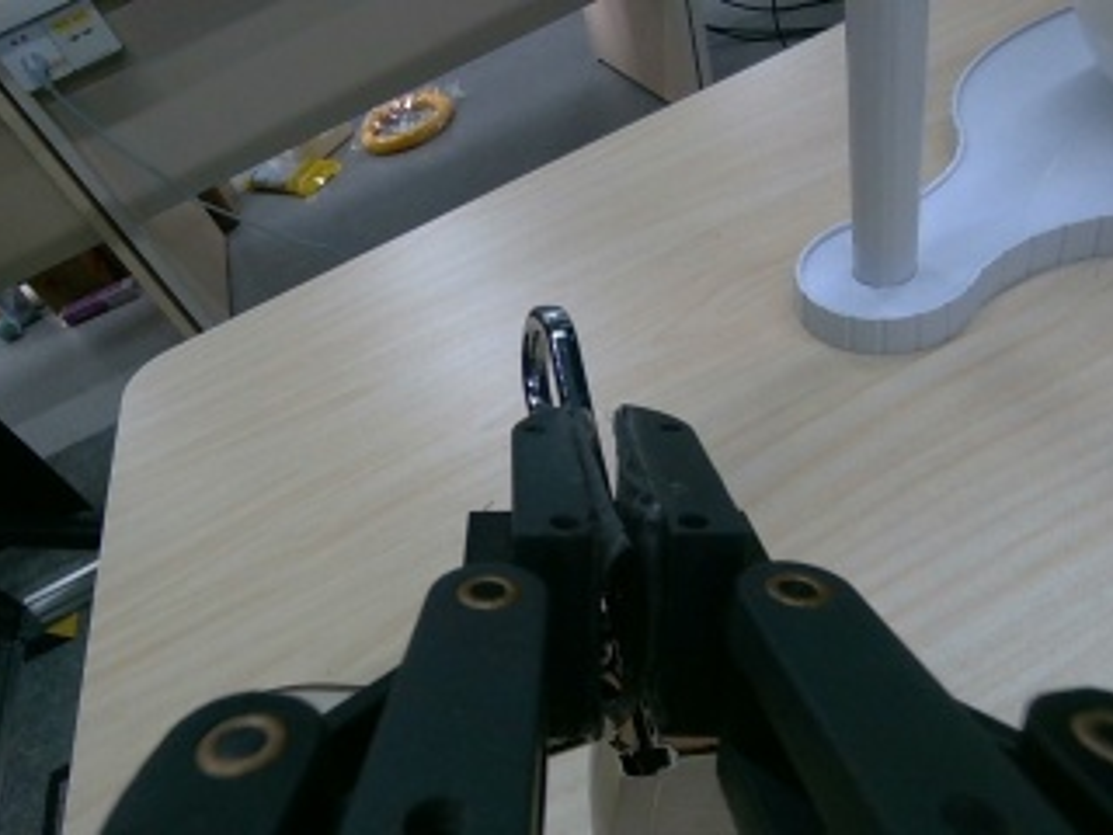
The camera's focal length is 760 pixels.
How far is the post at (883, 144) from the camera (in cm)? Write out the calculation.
Physical size ≈ 1.9 cm
Opposite edges: (850, 144), (919, 144)
Size in the image = 919 - 850 = 69 px
Distance from the camera = focal length * physical size / size in the image = 760 * 1.9 / 69 = 20.9 cm
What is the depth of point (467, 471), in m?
0.276
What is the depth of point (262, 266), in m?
1.981
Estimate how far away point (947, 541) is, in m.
0.202
